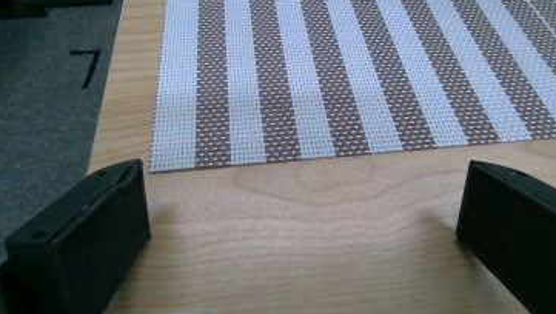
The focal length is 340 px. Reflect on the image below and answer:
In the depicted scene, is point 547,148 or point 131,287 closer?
point 131,287

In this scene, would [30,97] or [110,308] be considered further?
[30,97]

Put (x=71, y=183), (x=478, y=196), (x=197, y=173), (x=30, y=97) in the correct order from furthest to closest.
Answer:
1. (x=30, y=97)
2. (x=71, y=183)
3. (x=197, y=173)
4. (x=478, y=196)

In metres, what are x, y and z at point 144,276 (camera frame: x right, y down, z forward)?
(-0.037, 0.033, 0.091)

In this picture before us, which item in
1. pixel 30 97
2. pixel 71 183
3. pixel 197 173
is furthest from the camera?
pixel 30 97

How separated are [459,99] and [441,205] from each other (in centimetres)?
4.5

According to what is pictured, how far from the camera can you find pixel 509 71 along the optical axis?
0.428 ft

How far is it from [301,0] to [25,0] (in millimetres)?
1429

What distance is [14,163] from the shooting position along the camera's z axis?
2.707 ft

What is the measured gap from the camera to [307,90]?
0.409ft

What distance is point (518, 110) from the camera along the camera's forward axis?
12.1 centimetres

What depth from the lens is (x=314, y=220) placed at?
0.100 meters

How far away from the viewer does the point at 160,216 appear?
10.0 cm

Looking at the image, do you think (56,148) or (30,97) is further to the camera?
(30,97)

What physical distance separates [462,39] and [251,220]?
0.116 m

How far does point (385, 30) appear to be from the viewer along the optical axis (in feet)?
0.464

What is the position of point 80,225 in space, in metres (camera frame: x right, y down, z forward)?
(-0.036, 0.013, 0.060)

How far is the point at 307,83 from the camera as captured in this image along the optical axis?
0.414ft

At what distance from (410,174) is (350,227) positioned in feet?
0.090

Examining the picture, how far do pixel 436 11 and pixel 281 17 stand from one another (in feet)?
0.227

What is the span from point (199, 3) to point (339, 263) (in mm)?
125

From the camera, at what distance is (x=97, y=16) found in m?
1.118

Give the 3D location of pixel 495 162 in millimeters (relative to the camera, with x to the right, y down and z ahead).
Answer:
(71, 2, 111)
